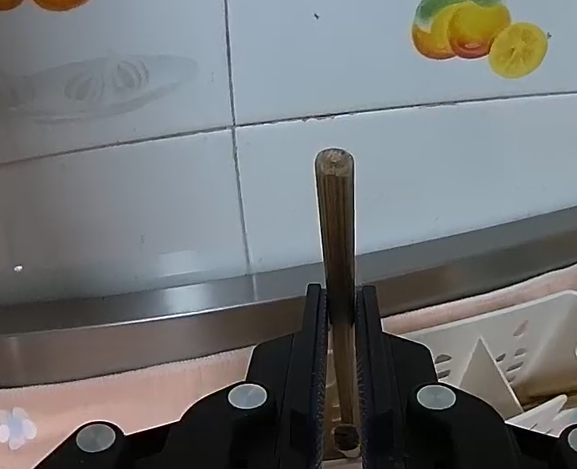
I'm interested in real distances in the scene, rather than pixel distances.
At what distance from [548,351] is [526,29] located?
21.1cm

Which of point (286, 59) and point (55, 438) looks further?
point (55, 438)

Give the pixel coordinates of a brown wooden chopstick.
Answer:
[335,236]

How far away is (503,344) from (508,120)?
0.479ft

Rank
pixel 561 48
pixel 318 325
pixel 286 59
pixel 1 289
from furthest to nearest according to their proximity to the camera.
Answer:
pixel 1 289 > pixel 561 48 > pixel 286 59 > pixel 318 325

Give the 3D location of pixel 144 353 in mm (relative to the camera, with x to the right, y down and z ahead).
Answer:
(-98, 82, 317)

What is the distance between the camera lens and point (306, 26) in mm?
229

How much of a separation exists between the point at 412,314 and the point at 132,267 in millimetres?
197

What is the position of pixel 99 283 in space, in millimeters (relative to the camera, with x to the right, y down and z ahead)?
(-125, 34, 307)

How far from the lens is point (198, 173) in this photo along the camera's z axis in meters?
0.272

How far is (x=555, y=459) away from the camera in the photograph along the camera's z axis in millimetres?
65

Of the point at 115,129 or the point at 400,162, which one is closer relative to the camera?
the point at 115,129

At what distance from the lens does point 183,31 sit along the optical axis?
218 millimetres

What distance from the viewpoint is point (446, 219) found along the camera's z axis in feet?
1.107

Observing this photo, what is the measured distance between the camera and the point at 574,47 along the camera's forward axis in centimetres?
26.6

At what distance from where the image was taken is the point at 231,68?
0.774 feet

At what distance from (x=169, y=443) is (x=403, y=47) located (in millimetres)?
235

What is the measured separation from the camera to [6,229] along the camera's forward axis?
0.267 metres
